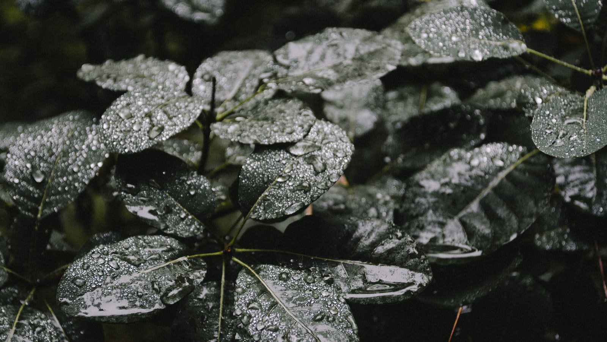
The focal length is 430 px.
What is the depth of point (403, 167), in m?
0.239
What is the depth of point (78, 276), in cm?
14.5
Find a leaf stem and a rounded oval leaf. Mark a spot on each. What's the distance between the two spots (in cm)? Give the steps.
Leaf stem: pixel (560, 62), depth ≈ 18.6 cm
Rounded oval leaf: pixel (129, 279), depth ≈ 14.5 cm
Difference in the image plane ≈ 18.7 cm
Depth difference = 18.6 - 14.5 = 4.1 cm
Straight-line distance = √(difference in the image plane² + depth difference²) = √(18.7² + 4.1²) = 19.1 cm
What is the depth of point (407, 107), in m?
0.254
